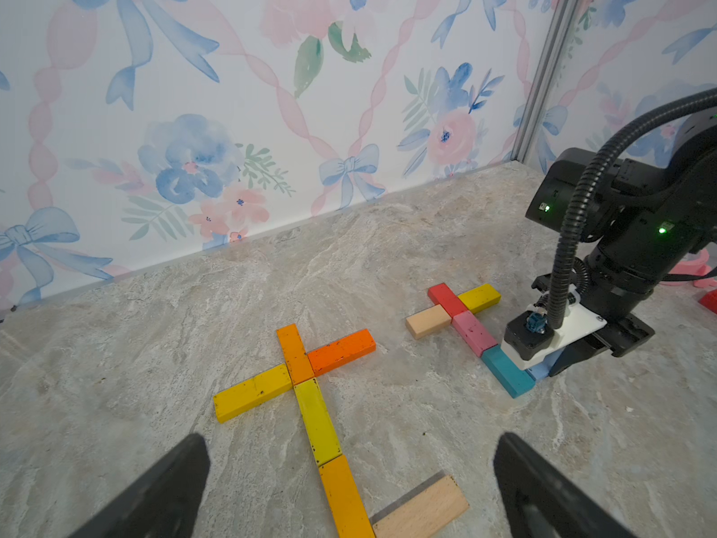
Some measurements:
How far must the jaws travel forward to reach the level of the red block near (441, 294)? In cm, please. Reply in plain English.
About 33.9 cm.
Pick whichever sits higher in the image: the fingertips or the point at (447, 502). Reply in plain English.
The fingertips are higher in the image.
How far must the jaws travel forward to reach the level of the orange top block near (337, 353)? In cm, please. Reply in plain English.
About 24.5 cm.
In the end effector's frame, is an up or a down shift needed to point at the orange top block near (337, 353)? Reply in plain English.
The gripper should go down.
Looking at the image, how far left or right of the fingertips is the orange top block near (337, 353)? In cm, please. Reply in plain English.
Maybe 2.1 cm to the left.
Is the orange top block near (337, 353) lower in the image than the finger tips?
No.
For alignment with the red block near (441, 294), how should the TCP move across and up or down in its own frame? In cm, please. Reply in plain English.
It's 13.6 cm to the right and 15.0 cm down in the gripper's frame.
